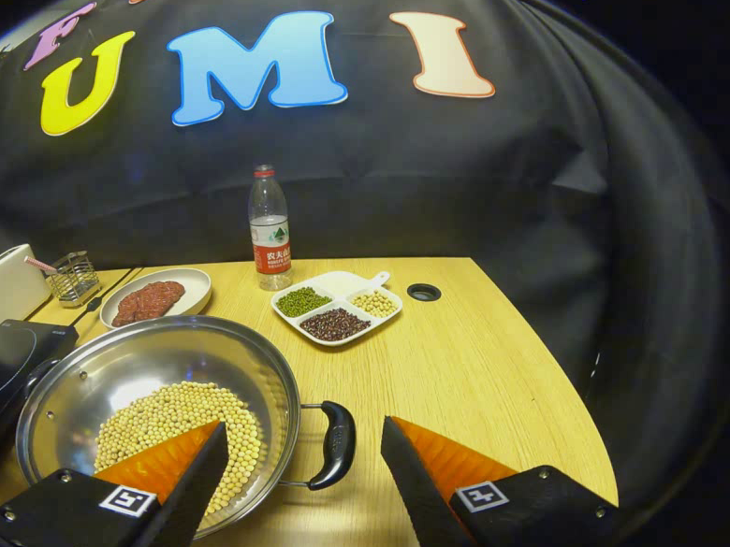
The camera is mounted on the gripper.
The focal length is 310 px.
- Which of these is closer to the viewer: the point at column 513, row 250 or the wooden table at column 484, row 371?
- The wooden table at column 484, row 371.
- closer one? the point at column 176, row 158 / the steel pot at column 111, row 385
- The steel pot at column 111, row 385.
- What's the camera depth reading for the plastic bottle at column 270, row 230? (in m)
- 0.438 m.
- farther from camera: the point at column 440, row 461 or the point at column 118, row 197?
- The point at column 118, row 197.
